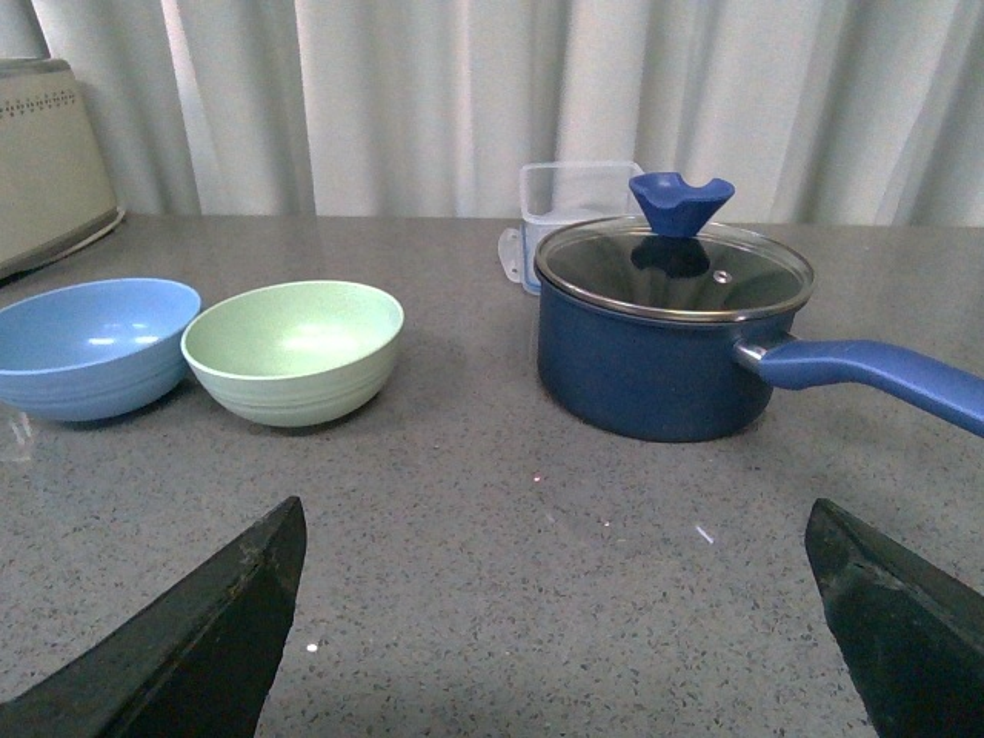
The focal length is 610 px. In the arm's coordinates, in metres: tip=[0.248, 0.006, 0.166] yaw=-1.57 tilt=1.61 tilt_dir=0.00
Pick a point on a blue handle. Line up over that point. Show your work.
Blue handle: pixel (920, 380)
Where the gripper would land: below the picture
Error right in the picture ≈ 0.166 m
Error up in the picture ≈ 0.141 m
Picture right, in the arm's axes = (cos(yaw), sin(yaw)) = (cos(-1.57), sin(-1.57)) = (0.001, -1.000)
Picture up, in the arm's axes = (-sin(yaw), cos(yaw)) = (1.000, 0.001)
Move = error right × picture right + error up × picture up = 0.166 × (0.001, -1.000) + 0.141 × (1.000, 0.001) = (0.141, -0.166) m
Goal = tip + move = (0.248, 0.006) + (0.141, -0.166) = (0.389, -0.160) m
Length of the move = √(0.141² + (-0.166)²) = 0.218 m
Lined up before the move (within 0.02 m)? 0.218 ≥ 0.02, so no
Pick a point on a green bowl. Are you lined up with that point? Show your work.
Green bowl: pixel (292, 354)
Where the gripper would land: below the picture
Error right in the picture ≈ -0.150 m
Error up in the picture ≈ 0.306 m
Picture right, in the arm's axes = (cos(yaw), sin(yaw)) = (cos(-1.57), sin(-1.57)) = (0.001, -1.000)
Picture up, in the arm's axes = (-sin(yaw), cos(yaw)) = (1.000, 0.001)
Move = error right × picture right + error up × picture up = -0.150 × (0.001, -1.000) + 0.306 × (1.000, 0.001) = (0.306, 0.150) m
Goal = tip + move = (0.248, 0.006) + (0.306, 0.150) = (0.554, 0.156) m
Length of the move = √(0.306² + 0.150²) = 0.341 m
Lined up (within 0.02 m)? 0.341 ≥ 0.02, so no
